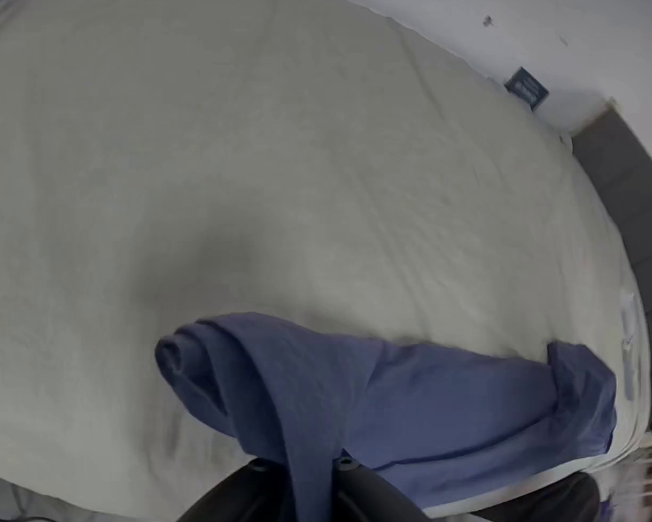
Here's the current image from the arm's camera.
Operator: Distance between the point at column 156, row 175 and the point at column 509, row 314 please
Give it in m. Round it. Leave out the unit.
Robot: 0.42
Operator: How far does the point at column 156, row 175 lie from the point of view of this shot? Give it in m. Round it. Leave out the unit.
Robot: 0.25
Operator: What is the distance between the point at column 265, row 145 and the point at column 296, row 260, measured point to point? Give it in m. Round it. Leave out the unit.
Robot: 0.14
